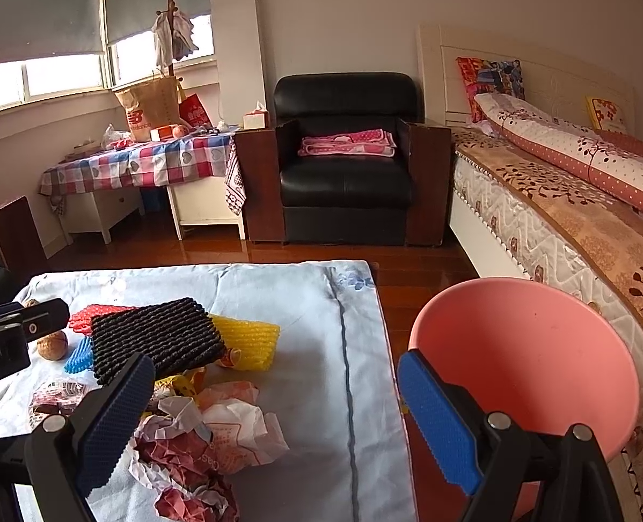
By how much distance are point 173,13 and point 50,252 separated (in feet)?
5.399

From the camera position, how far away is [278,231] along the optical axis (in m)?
1.486

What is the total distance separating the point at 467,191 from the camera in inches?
45.84

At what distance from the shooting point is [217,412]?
0.185m

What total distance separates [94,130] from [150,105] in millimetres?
691

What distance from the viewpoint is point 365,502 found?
15.7 cm

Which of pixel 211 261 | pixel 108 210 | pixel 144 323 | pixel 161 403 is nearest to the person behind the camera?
pixel 161 403

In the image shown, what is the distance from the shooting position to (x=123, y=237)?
5.642ft

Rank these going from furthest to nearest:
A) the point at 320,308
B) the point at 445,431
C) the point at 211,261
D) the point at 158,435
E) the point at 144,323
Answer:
the point at 211,261, the point at 320,308, the point at 144,323, the point at 158,435, the point at 445,431

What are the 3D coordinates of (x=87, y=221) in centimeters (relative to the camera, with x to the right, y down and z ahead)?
(-137.5, -24.2, 159.9)

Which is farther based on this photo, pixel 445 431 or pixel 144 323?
pixel 144 323

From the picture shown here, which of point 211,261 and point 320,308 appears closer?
point 320,308

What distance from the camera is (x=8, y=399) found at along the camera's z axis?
0.196 metres

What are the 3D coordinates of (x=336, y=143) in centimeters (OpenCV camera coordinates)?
(8.1, -56.9, 153.9)

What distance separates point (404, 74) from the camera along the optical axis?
5.414ft

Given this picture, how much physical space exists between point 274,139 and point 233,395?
1.226 meters

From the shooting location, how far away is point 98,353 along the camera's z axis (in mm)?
191

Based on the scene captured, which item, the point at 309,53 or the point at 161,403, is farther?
the point at 309,53

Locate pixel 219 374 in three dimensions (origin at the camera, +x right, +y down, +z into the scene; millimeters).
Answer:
(-84, 96, 257)

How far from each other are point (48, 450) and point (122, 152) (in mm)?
1765

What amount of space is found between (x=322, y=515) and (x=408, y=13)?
7.146ft

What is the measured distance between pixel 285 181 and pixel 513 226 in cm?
90.8

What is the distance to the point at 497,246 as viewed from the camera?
3.020 feet
